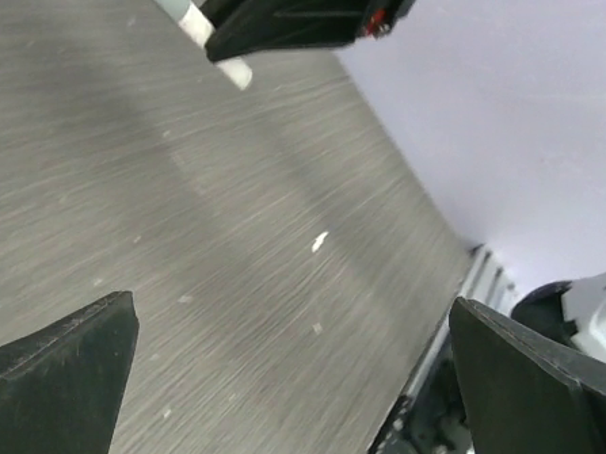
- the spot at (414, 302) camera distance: 55.8 cm
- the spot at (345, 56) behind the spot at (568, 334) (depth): 30.5 cm
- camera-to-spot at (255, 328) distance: 38.2 cm
